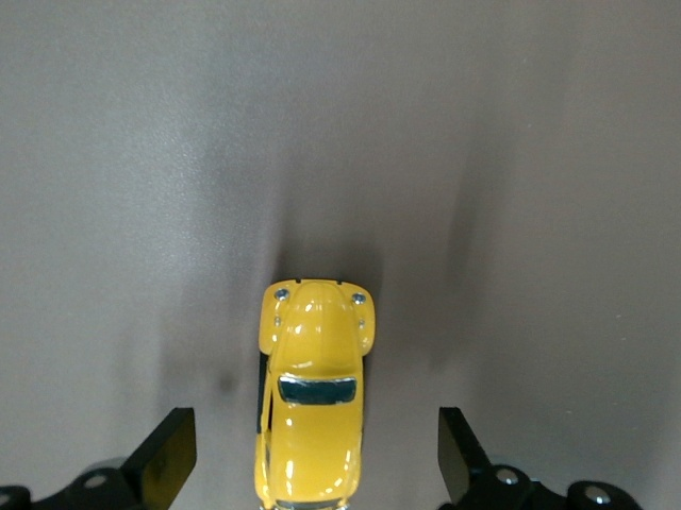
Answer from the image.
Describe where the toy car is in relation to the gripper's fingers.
The toy car is on the grey surface between the two black gripper fingers.
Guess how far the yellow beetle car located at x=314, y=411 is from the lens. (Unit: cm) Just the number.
15.6
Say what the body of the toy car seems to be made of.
Painted metal or glossy plastic
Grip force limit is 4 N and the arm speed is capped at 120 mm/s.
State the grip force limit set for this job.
4 N
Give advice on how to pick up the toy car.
Grip it gently across its sides and lift it straight up, since it may roll if pushed lengthwise.
